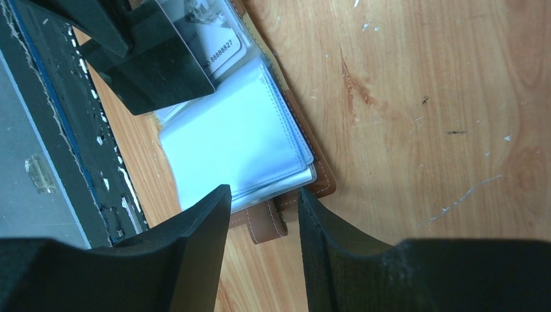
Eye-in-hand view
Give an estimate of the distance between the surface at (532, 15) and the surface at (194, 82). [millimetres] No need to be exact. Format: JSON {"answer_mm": 147}
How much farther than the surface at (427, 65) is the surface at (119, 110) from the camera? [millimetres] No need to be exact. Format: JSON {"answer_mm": 105}
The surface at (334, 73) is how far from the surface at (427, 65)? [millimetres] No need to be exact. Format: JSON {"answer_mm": 39}
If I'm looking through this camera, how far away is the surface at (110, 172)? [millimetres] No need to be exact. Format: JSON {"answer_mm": 257}
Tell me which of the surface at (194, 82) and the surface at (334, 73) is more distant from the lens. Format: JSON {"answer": "surface at (194, 82)"}
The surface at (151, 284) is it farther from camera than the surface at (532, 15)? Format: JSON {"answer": false}
